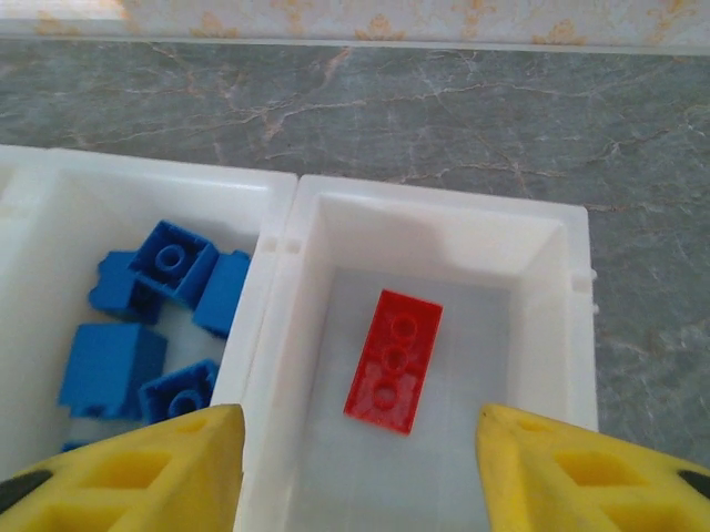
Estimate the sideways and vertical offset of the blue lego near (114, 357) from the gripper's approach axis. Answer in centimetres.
The sideways and vertical offset from the gripper's axis to the blue lego near (114, 357) is 11.6cm to the left and 5.7cm down.

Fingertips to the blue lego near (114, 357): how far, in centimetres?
Around 16.0cm, I'd say.

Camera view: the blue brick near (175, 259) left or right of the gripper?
Left, that's it.

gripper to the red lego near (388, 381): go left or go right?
For the red lego near (388, 381), it's right.

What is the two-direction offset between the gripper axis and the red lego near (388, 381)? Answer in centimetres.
In gripper coordinates, pointing the fingers straight at the red lego near (388, 381) calls for a shift of 1.3cm to the right and 6.8cm down.

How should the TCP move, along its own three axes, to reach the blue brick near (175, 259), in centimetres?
The gripper should go 9.4cm to the left, 2.2cm down and 12.9cm forward.

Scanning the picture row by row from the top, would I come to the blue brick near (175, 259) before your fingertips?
Yes.

